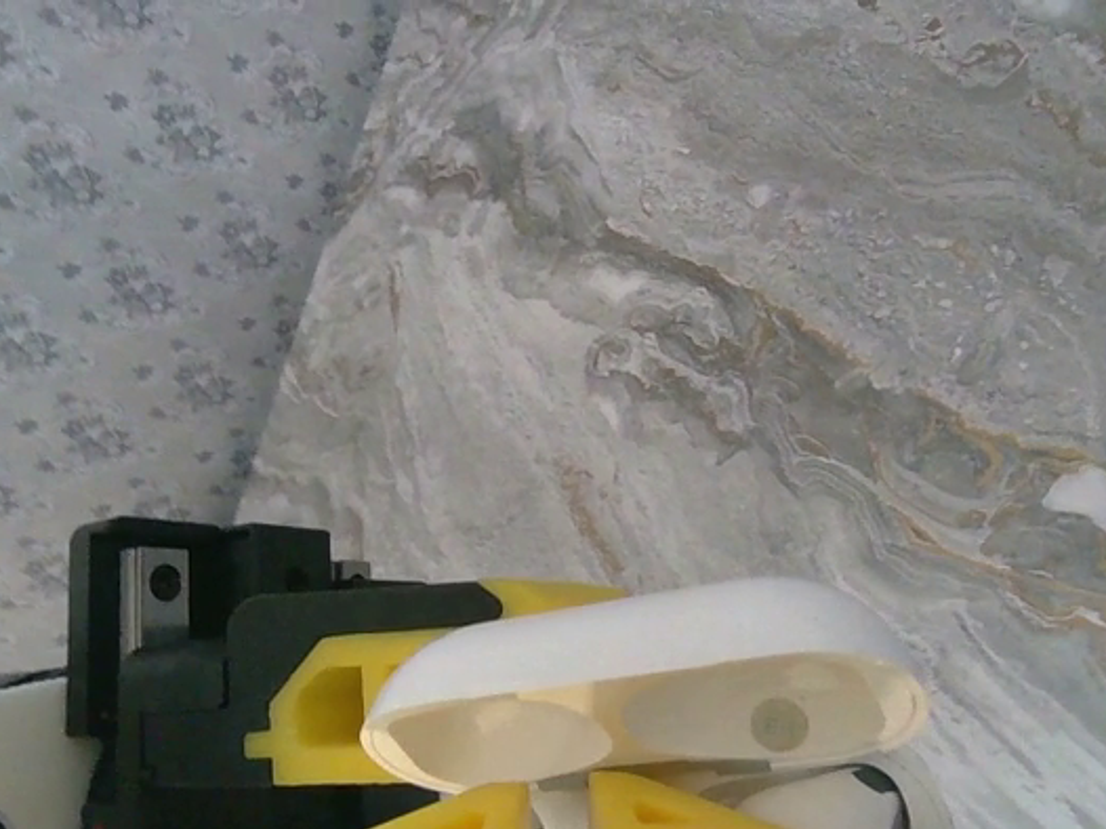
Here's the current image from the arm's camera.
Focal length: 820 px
Query: Please, the length of the lid near <654, 674>?
Result: The longest measurement of the lid near <654, 674> is around 0.056 m.
Query: How much distance separates the camera from the small white fleck near <1088, 499>?
Result: The small white fleck near <1088, 499> has a depth from the camera of 0.253 m.
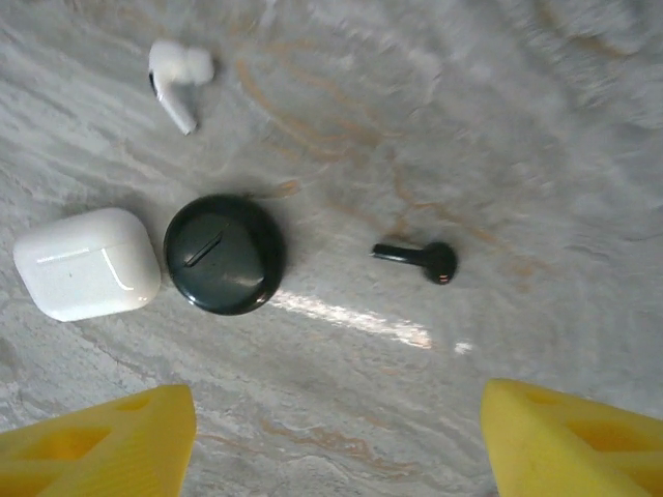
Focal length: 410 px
Query: How much distance separates the camera from the flat black round disc near <224, 254>?
Result: The flat black round disc near <224, 254> has a depth from the camera of 0.154 m.
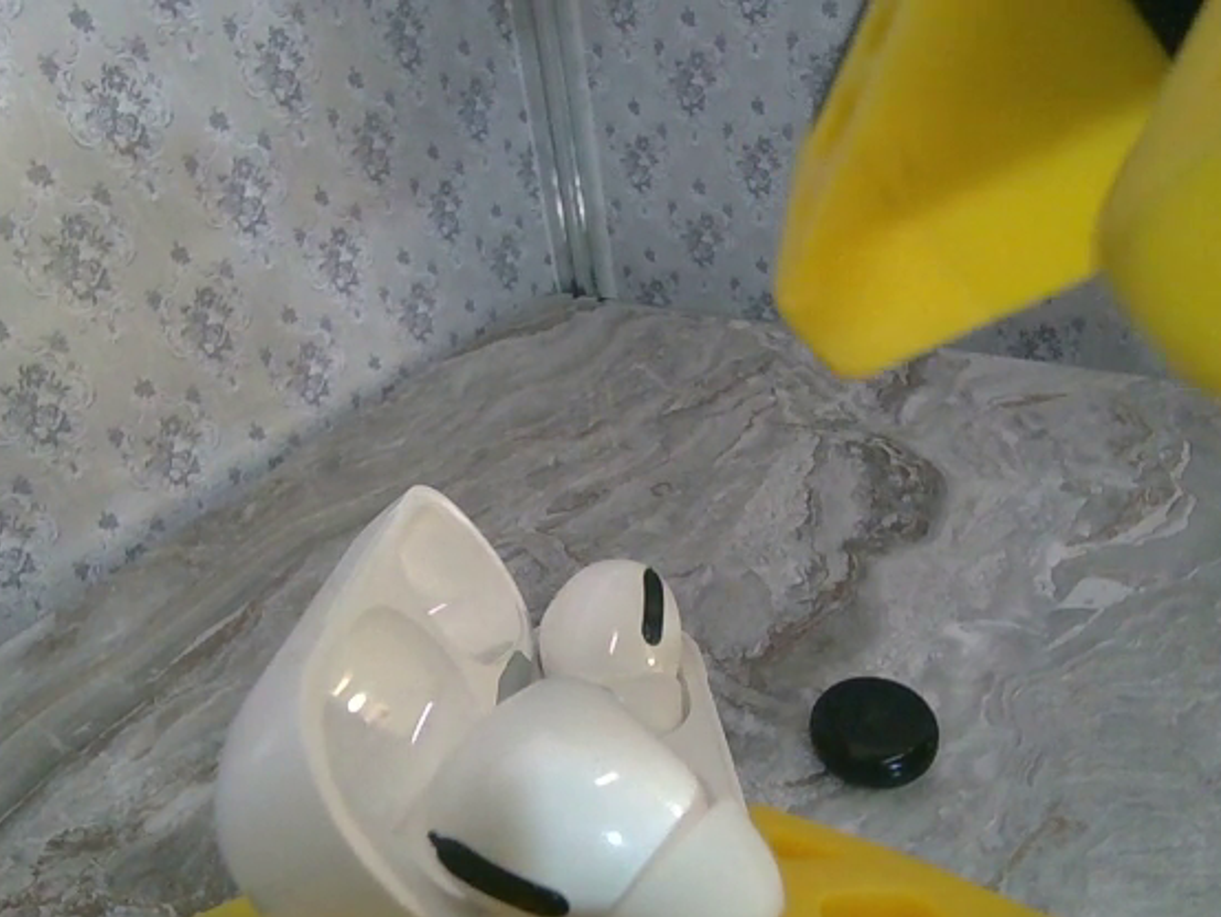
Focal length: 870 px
Query: How much distance separates the camera from the flat black round disc near <873, 730>?
Result: The flat black round disc near <873, 730> has a depth from the camera of 0.337 m.
